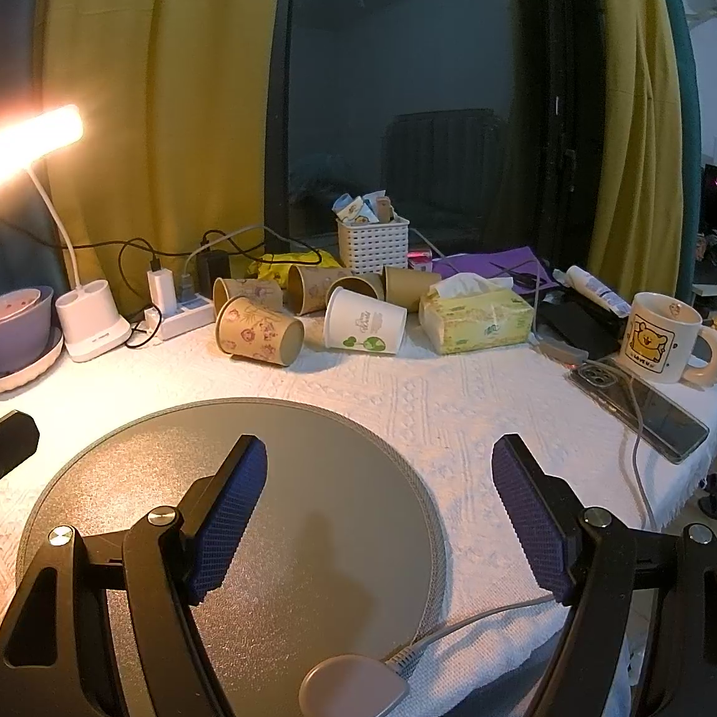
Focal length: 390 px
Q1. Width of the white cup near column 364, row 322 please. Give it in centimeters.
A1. Approx. 8.7 cm

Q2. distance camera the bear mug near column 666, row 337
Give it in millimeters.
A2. Approx. 348 mm

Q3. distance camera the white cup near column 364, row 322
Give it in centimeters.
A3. Approx. 41.6 cm

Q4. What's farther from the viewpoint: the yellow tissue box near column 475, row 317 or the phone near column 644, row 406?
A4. The yellow tissue box

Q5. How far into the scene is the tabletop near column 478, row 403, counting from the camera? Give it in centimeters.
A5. Approx. 35.9 cm

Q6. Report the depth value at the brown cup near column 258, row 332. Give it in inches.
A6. Approx. 15.5 in

